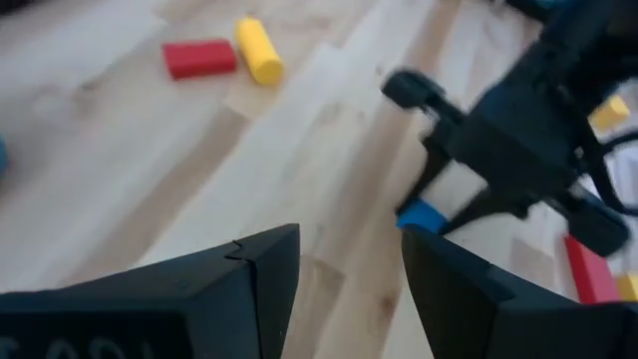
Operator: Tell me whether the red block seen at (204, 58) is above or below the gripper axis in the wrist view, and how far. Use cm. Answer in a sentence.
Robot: I'd say 6.2 centimetres up.
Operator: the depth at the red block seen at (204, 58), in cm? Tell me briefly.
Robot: Approximately 29.1 centimetres.
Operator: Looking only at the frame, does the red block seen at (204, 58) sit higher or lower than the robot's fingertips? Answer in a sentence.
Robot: In the frame, the red block seen at (204, 58) appears higher than the robot's fingertips.
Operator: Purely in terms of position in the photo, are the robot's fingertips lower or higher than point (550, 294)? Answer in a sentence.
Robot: In the photo, the robot's fingertips appear higher than point (550, 294).
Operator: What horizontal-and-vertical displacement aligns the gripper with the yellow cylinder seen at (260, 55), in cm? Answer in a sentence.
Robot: That's 6.7 centimetres to the left and 6.4 centimetres up.
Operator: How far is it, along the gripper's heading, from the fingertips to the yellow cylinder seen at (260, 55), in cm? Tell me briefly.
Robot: Looks like 21.9 centimetres.
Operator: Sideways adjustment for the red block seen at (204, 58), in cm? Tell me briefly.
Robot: Roughly 11.7 centimetres to the left.
